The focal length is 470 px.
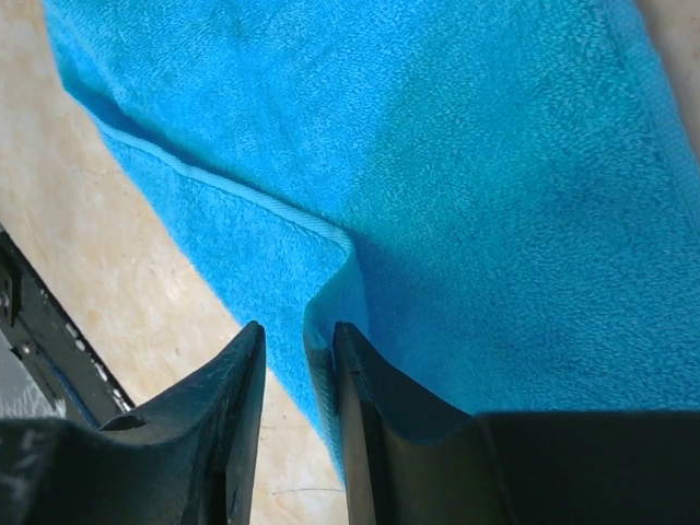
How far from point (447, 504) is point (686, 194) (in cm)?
10.8

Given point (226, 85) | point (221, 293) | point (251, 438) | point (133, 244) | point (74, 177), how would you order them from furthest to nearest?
point (74, 177)
point (133, 244)
point (221, 293)
point (226, 85)
point (251, 438)

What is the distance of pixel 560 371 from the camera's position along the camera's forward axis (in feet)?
0.484

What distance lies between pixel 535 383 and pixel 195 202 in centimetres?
15.9

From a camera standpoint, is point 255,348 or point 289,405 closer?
point 255,348

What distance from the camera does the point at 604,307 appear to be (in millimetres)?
137

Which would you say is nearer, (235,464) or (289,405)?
(235,464)

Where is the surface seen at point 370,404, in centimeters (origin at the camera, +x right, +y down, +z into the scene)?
(0.3, 2.5, 8.4)

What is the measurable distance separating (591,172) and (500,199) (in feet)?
0.083

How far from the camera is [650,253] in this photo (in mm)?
127

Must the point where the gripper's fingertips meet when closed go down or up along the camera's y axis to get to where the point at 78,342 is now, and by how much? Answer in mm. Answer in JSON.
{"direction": "down", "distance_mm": 43}

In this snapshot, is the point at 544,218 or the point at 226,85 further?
the point at 226,85

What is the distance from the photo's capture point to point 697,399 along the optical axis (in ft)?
0.423

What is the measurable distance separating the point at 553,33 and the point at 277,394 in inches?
7.38

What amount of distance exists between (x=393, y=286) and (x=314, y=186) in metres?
0.049

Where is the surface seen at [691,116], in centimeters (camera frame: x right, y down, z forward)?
(8.1, -3.5, 11.8)

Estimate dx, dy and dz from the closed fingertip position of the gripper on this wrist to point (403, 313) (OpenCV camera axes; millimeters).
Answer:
(34, -3, 26)

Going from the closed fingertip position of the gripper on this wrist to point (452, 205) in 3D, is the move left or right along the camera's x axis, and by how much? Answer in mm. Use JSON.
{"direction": "right", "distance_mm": 48}

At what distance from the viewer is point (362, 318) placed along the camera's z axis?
18.0 cm

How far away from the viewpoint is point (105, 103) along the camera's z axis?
0.768ft

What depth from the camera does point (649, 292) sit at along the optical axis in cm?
13.0

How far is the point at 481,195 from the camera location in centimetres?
14.7

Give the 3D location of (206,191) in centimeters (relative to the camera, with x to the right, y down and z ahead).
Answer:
(-6.6, -3.2, 21.2)

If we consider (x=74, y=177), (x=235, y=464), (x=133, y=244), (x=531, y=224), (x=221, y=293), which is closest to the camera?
(x=235, y=464)

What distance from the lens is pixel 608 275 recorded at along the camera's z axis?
0.439 ft

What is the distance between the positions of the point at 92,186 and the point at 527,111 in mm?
265

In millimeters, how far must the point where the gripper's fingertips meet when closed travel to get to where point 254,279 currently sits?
69
